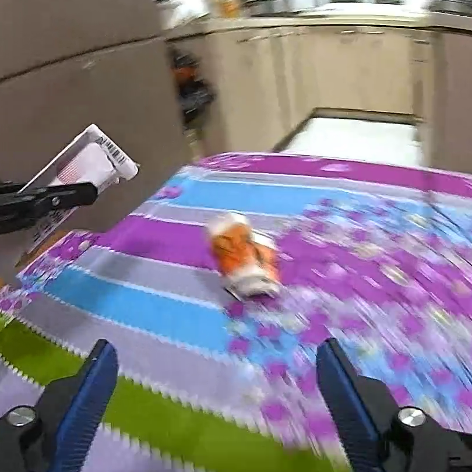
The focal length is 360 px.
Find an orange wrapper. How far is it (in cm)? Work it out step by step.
Pixel: (243, 256)
Edges: (217, 266), (273, 247)
Size in the image = sqrt((273 - 217)^2 + (266 - 247)^2) = 59 px
True size ≈ 5.4 cm
Distance from the camera = focal length * true size / size in the image = 360 * 5.4 / 59 = 32.9 cm
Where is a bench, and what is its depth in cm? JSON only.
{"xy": [169, 349], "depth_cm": 28.2}
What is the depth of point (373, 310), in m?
0.277
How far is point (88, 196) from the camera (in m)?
0.261
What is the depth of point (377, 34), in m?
1.995
